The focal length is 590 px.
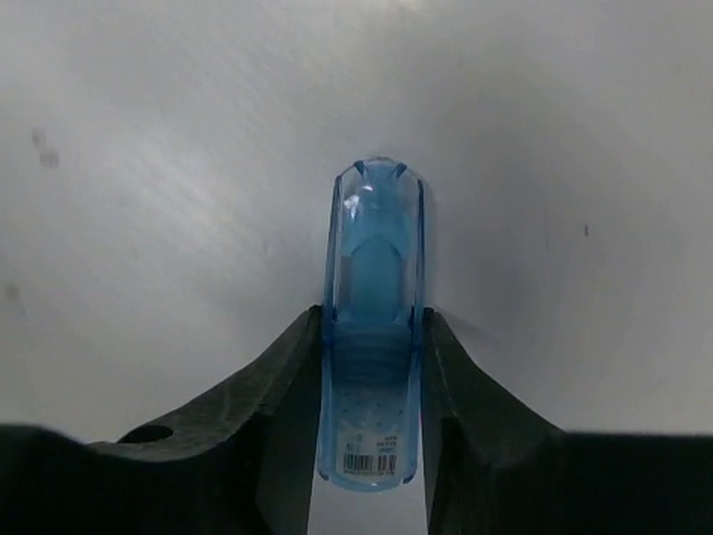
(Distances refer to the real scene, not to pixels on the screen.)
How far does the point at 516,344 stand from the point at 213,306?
7.8cm

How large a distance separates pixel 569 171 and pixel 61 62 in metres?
0.119

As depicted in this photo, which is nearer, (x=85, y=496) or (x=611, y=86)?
(x=85, y=496)

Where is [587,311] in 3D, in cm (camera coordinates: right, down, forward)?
(5.8, 1.1, 14.6)

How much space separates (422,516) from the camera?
0.561ft

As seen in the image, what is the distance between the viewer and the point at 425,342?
0.410ft

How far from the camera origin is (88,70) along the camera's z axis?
0.136 m

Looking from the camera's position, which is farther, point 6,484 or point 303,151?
point 303,151

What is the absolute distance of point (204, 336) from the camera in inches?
6.17

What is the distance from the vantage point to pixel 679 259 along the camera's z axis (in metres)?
0.140

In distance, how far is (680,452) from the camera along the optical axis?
0.105ft

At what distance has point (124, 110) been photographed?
0.456ft

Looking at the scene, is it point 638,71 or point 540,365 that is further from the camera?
point 540,365

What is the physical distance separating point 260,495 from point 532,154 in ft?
0.316

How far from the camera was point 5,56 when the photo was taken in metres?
0.137

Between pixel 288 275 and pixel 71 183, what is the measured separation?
0.185 feet

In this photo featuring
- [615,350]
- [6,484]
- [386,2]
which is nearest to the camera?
[6,484]

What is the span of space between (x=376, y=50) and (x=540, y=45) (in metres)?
0.036

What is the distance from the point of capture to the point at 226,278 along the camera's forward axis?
0.495 feet

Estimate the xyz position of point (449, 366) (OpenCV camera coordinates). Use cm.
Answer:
(1.7, 1.7, 10.4)

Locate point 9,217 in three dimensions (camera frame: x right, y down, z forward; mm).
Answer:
(-85, -12, 150)

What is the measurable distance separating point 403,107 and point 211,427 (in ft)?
0.276

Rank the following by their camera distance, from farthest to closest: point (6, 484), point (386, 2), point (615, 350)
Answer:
1. point (615, 350)
2. point (386, 2)
3. point (6, 484)
